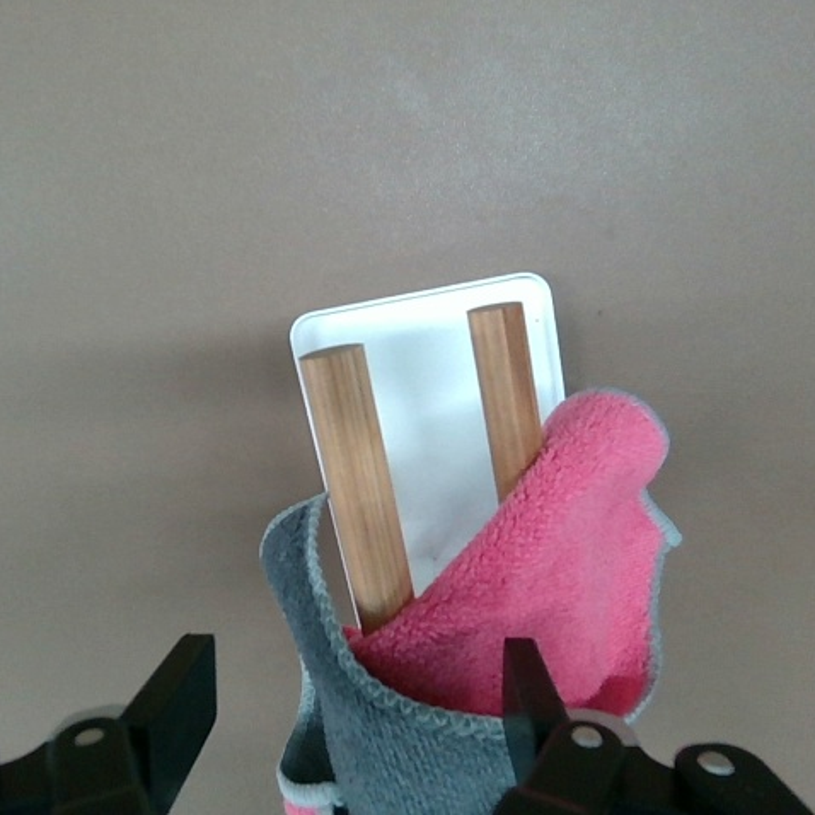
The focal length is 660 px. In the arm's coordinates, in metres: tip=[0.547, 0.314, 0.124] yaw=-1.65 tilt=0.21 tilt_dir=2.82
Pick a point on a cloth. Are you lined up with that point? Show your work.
Cloth: pixel (566, 544)
Spot straight below the gripper: (359, 662)
Offset right in the picture ~ 0.052 m
Offset up in the picture ~ 0.026 m
Picture right, in the arm's axes = (cos(yaw), sin(yaw)) = (cos(-1.65), sin(-1.65)) = (-0.079, -0.997)
Picture up, in the arm's axes = (-sin(yaw), cos(yaw)) = (0.997, -0.079)
Move = offset right * picture right + offset up * picture up = 0.052 * (-0.079, -0.997) + 0.026 * (0.997, -0.079) = (0.022, -0.054) m
Target = tip + move = (0.547, 0.314) + (0.022, -0.054) = (0.569, 0.260) m
Length of the move = sqrt(0.022**2 + (-0.054)**2) = 0.058 m
Lined up (within 0.02 m)? 0.058 >= 0.02, so no
